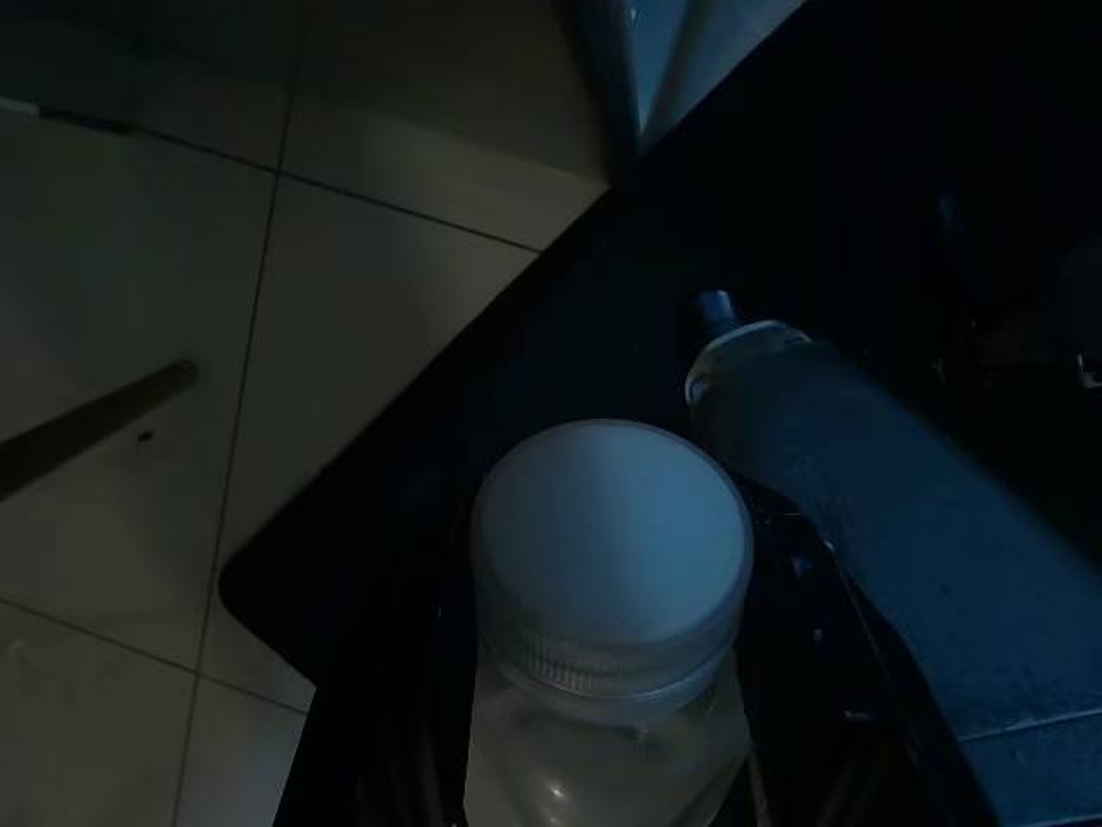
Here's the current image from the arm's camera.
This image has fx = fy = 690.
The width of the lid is 31 millimeters.
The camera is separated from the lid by 81 millimeters.
